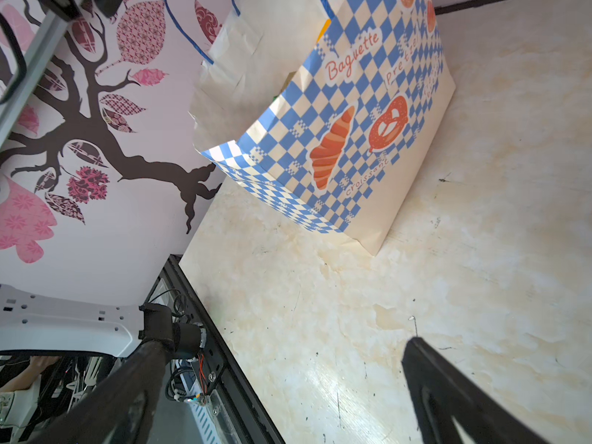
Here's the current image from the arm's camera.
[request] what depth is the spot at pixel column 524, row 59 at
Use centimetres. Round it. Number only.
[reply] 35
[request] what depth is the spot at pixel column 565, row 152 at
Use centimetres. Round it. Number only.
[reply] 29
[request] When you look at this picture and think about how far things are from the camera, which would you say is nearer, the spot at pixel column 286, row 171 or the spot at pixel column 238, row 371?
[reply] spot at pixel column 286, row 171
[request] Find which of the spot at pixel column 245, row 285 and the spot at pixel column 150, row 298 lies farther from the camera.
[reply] spot at pixel column 150, row 298
